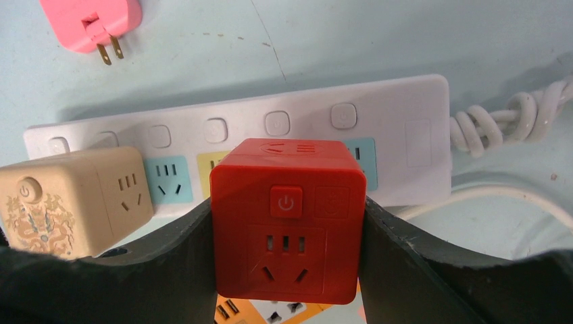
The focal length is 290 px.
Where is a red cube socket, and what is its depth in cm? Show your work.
Position in the image: (289, 182)
Edge pixels: (213, 216), (361, 223)
Size in pixels = √((361 − 213)² + (223 − 216)²) = 148 px
True size ≈ 5.6 cm
Depth = focal length × true size / size in pixels = 290 × 5.6 / 148 = 11.0 cm
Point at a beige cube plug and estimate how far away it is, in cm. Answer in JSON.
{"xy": [76, 199], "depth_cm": 15.1}
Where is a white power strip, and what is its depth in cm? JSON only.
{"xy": [386, 116], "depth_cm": 17.3}
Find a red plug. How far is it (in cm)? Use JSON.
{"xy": [88, 21], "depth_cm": 21.3}
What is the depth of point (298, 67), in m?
0.205
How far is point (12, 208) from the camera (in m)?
0.158
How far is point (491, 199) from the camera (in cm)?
20.1
